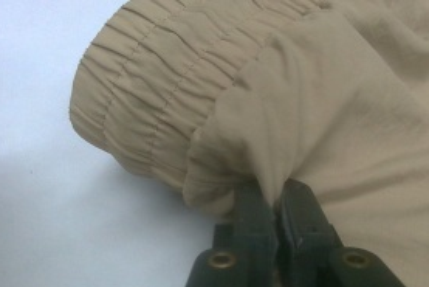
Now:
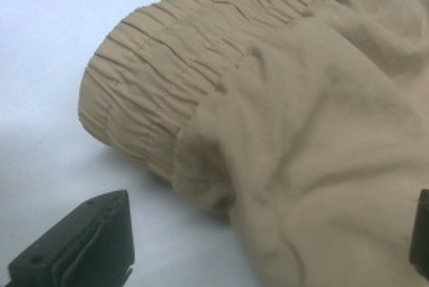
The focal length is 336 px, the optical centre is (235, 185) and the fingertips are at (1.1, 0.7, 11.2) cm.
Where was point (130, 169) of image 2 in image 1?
[137, 189]
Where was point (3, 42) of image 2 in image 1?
out of view
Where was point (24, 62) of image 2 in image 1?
[10, 89]
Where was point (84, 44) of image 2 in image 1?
[70, 64]
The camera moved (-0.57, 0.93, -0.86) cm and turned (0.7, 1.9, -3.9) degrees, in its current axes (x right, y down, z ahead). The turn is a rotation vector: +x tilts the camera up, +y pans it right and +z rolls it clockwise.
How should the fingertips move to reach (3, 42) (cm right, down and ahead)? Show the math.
In image 1: out of view, so can't triangulate
Depth by eye ≈ 18.1 cm
Right of the camera = (x − centre x) × depth ÷ focal length = (3 − 235) × 18.1 ÷ 336 = -12.5 cm
Down from the camera = (y − centre y) × depth ÷ focal length = (42 − 185) × 18.1 ÷ 336 = -7.7 cm
From the fingertips = (right, down, depth) − fingertips = (-12.5, -7.7, 18.1) − (1.1, 0.7, 11.2) = (-13.6, -8.4, 6.9) cm
Between the fingers? no
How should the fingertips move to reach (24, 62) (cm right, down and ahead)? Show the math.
In image 1: (10, 89)
Lens distortion: small
Without the rotation = (10, 89) rotated by (-0.7, -1.9, 3.9) degrees = (2, 76)
Shift in x = 2 − 24 = -22 px
Pixels from centre = 2 − 235 = -233 px
Depth = (focal length × move right − pixels from centre × move ahead) ÷ shift = (336 × (-0.57) − (-233) × (-0.86)) ÷ (-22) = (-191.52 − 200.38) ÷ (-22) = -391.9 ÷ (-22) = 17.8 cm
Right of the camera = (x − centre x) × depth ÷ focal length = (24 − 235) × 17.8 ÷ 336 = -11.2 cm
Down from the camera = (y − centre y) × depth ÷ focal length = (62 − 185) × 17.8 ÷ 336 = -6.5 cm
From the fingertips = (right, down, depth) − fingertips = (-11.2, -6.5, 17.8) − (1.1, 0.7, 11.2) = (-12.3, -7.2, 6.6) cm
Between the fingers? no
